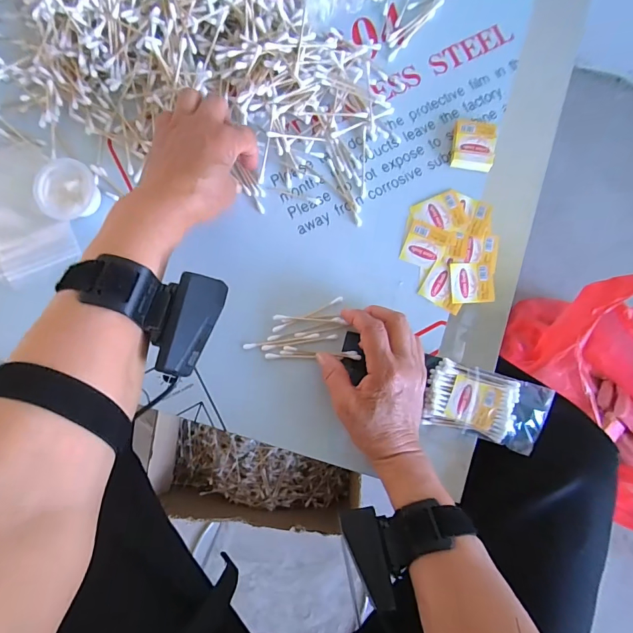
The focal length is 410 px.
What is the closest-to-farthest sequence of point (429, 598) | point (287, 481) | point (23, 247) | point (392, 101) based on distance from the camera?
point (429, 598), point (23, 247), point (392, 101), point (287, 481)

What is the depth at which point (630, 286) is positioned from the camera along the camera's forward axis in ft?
1.920

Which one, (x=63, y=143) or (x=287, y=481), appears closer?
(x=63, y=143)

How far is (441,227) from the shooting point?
406mm

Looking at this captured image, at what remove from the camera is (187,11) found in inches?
14.80

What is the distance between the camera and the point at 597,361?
30.24 inches

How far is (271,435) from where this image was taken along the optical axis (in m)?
0.414

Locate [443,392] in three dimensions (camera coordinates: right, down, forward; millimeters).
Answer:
(117, 70, 375)

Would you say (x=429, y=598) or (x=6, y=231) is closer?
(x=429, y=598)

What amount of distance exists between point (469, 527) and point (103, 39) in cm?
52.3

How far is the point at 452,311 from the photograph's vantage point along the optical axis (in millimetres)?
398

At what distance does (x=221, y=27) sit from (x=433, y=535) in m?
0.470

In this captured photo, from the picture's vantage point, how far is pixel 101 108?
0.393 metres

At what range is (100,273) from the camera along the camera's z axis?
25.3 cm

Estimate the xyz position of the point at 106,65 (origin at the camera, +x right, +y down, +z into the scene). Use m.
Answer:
(-0.198, -0.237, 0.383)

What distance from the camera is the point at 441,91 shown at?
422 millimetres

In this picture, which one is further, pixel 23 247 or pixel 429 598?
pixel 23 247

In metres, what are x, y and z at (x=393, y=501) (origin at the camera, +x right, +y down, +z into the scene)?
(0.061, 0.146, 0.321)

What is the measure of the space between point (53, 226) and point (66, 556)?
305 mm

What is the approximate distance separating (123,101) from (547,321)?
75.3cm

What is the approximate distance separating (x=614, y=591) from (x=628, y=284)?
2.399 feet

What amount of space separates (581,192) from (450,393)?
875 millimetres

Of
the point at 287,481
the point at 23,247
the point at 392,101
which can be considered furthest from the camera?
the point at 287,481
